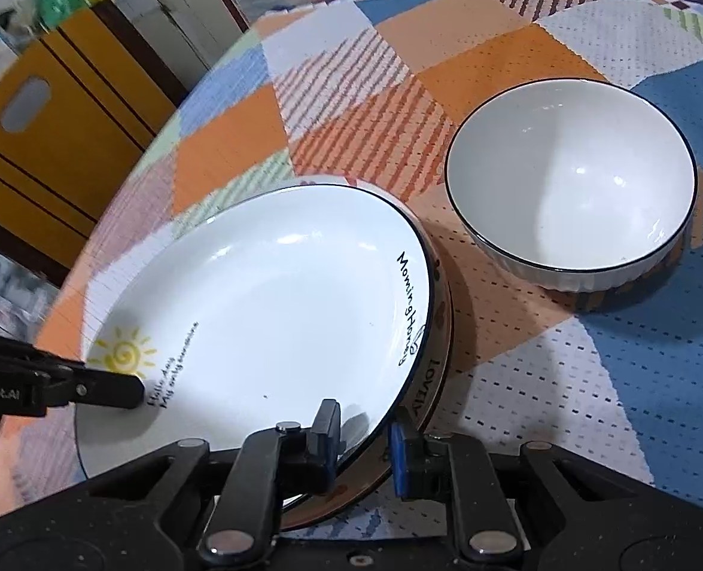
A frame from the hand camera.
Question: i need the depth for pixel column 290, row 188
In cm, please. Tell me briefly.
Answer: Looks like 22.7 cm.

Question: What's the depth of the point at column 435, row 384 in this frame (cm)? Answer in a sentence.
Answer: The camera is 15.4 cm from the point at column 435, row 384.

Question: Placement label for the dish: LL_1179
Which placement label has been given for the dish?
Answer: The placement label given for the dish is LL_1179.

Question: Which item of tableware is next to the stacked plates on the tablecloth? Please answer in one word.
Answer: Bowl

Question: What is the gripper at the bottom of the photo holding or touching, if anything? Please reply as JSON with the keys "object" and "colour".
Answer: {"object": "plate", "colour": "white"}

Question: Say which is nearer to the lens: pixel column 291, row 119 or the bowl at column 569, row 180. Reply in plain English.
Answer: The bowl at column 569, row 180, by the look of it.

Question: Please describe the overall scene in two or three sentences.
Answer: A table is covered with a colourful patchwork-patterned cloth, on which white dishes with dark rims have been placed. A black gripper extends into the view from the lower edge, and a yellow-brown piece of furniture with dark stripes stands in the background at the upper left.

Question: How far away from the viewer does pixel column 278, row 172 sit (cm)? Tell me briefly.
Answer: Looks like 35.2 cm.

